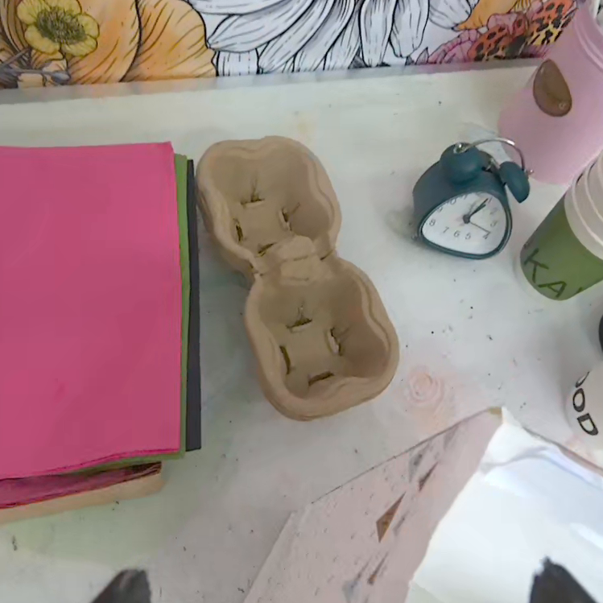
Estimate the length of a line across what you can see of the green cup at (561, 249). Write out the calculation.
Real span ≈ 6.7 cm
Opposite edges: (540, 225), (591, 285)
Span in pixels = sqrt((591 - 540)^2 + (285 - 225)^2) = 79 px
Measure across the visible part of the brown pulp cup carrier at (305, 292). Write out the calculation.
Real span ≈ 21.1 cm
Opposite edges: (253, 140), (345, 408)
Span in pixels = sqrt((345 - 253)^2 + (408 - 140)^2) = 283 px
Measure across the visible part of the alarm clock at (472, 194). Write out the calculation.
Real span ≈ 8.4 cm
Opposite edges: (423, 173), (510, 211)
Span in pixels = sqrt((510 - 423)^2 + (211 - 173)^2) = 95 px
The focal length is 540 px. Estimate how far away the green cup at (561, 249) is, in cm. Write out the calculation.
Distance from the camera = focal length * real span / span in pixels = 540 * 6.7 / 79 = 45.8 cm
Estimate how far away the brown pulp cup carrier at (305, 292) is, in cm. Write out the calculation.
Distance from the camera = focal length * real span / span in pixels = 540 * 21.1 / 283 = 40.3 cm
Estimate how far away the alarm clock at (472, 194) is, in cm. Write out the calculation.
Distance from the camera = focal length * real span / span in pixels = 540 * 8.4 / 95 = 47.7 cm
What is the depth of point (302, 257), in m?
0.402
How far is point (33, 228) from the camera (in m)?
0.352
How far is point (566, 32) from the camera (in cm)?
52.1
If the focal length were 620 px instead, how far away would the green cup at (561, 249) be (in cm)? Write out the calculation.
Distance from the camera = focal length * real span / span in pixels = 620 * 6.7 / 79 = 52.6 cm
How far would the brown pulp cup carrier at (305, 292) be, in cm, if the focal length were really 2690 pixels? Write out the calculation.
Distance from the camera = focal length * real span / span in pixels = 2690 * 21.1 / 283 = 200.6 cm
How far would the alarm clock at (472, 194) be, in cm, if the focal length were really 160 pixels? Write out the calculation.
Distance from the camera = focal length * real span / span in pixels = 160 * 8.4 / 95 = 14.1 cm
